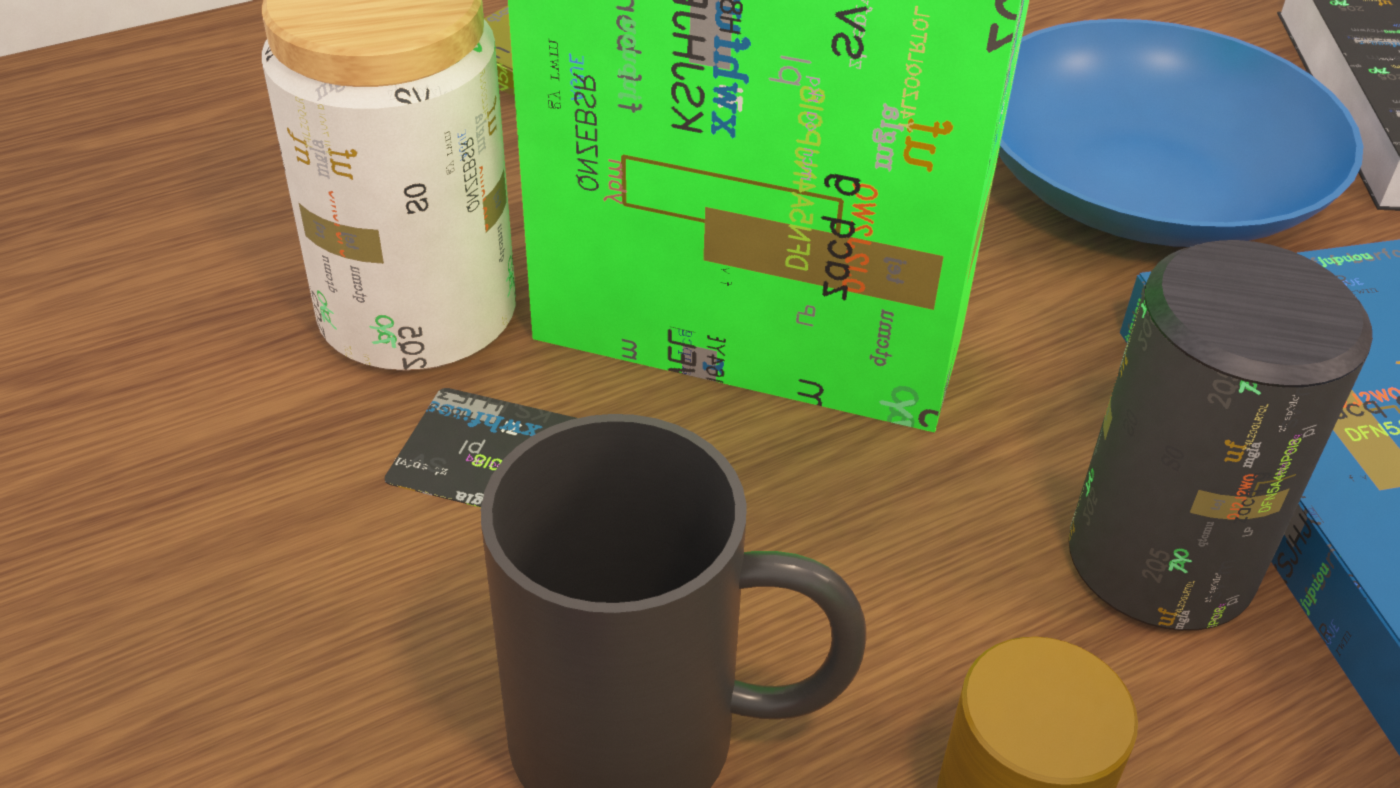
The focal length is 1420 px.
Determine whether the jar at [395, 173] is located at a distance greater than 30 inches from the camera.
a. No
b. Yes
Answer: a
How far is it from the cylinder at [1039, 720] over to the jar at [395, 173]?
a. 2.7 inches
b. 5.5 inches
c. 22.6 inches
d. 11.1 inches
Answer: d
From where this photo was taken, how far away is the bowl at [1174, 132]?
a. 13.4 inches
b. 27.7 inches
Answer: b
